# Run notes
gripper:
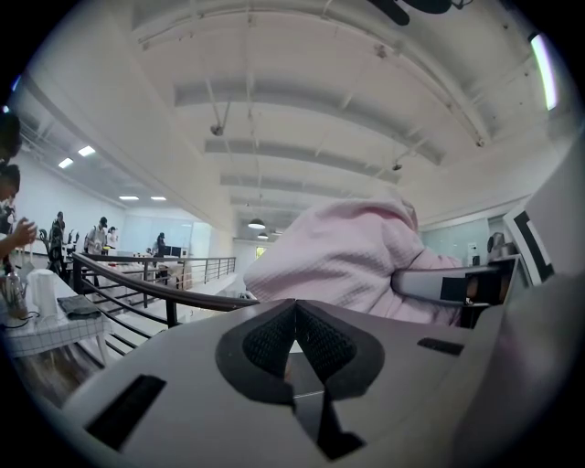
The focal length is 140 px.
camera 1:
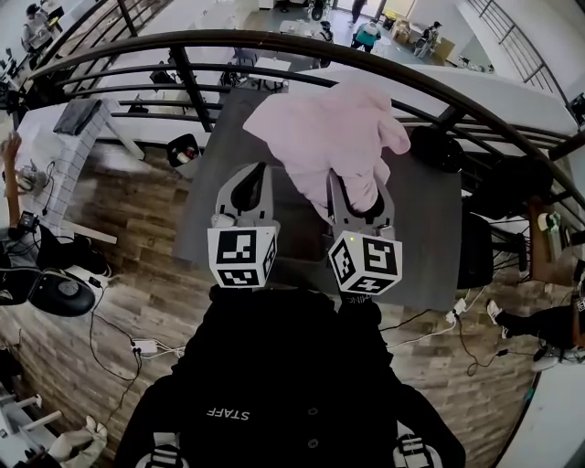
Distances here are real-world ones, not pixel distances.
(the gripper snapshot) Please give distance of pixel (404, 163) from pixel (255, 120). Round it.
12 feet.
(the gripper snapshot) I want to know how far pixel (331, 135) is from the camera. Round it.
8 feet.
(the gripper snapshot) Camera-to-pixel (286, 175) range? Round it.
13 feet.
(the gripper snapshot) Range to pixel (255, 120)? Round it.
7 feet.
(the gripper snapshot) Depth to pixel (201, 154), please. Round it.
9 feet.
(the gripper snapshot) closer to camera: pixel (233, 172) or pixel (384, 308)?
Pixel (384, 308).
